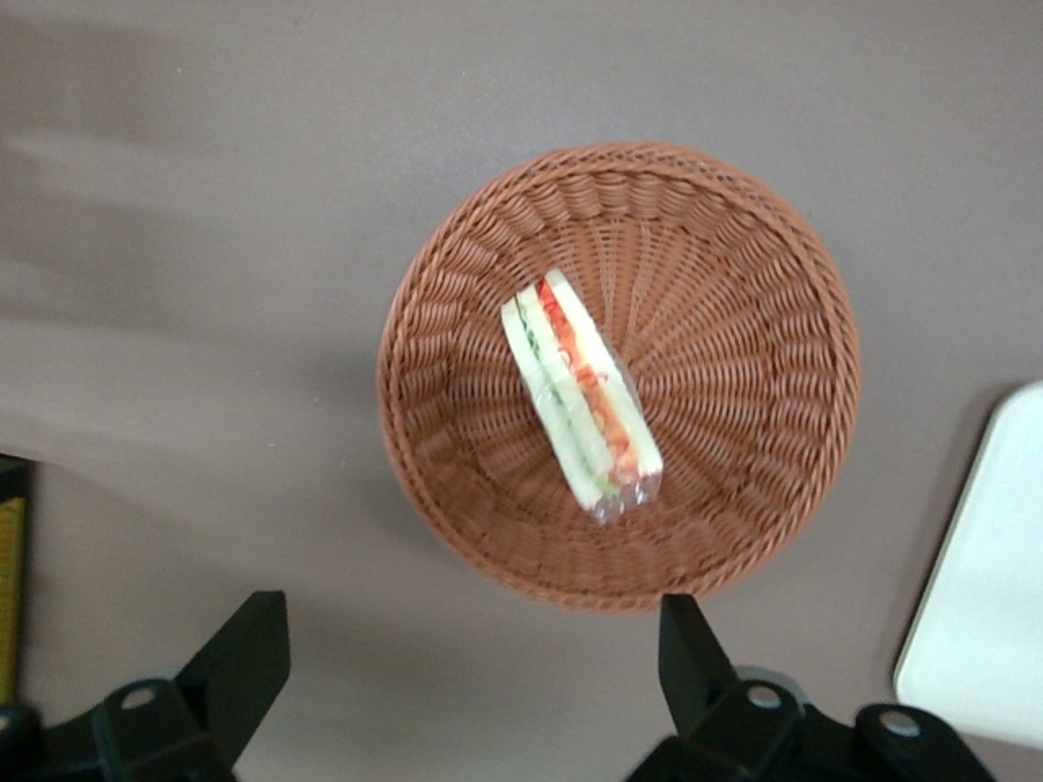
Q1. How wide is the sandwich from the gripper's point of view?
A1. Somewhere near 53 millimeters.

